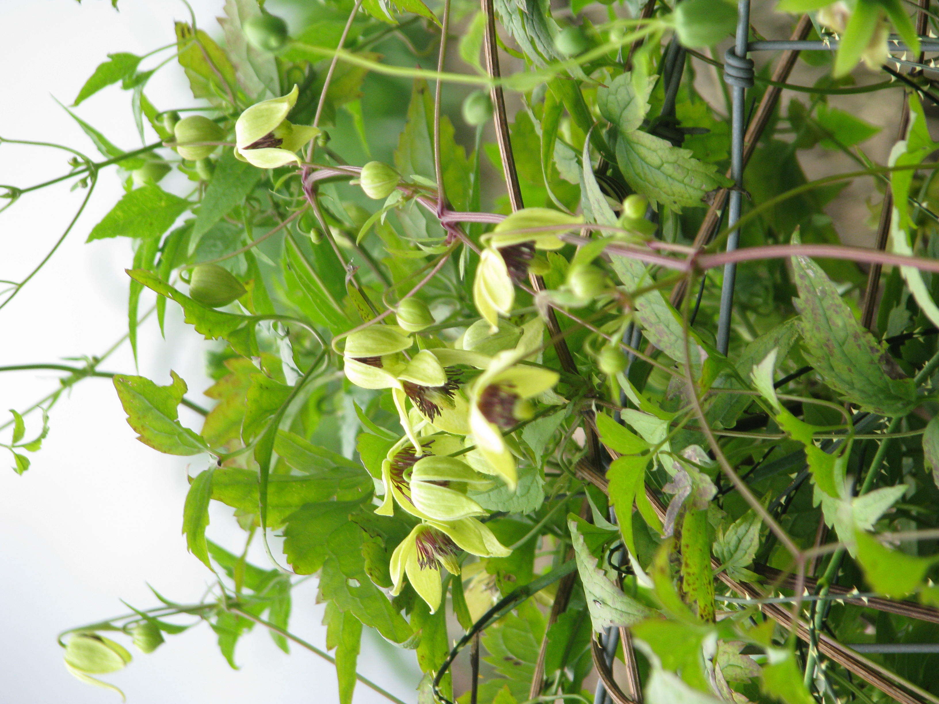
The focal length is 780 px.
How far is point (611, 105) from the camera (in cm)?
24.6
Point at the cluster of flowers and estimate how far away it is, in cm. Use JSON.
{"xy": [447, 436], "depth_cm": 25.7}
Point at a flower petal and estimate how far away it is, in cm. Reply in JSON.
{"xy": [263, 119], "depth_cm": 24.0}
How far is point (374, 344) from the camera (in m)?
0.23
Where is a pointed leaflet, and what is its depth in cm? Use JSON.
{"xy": [845, 346], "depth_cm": 21.5}
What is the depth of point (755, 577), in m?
0.24
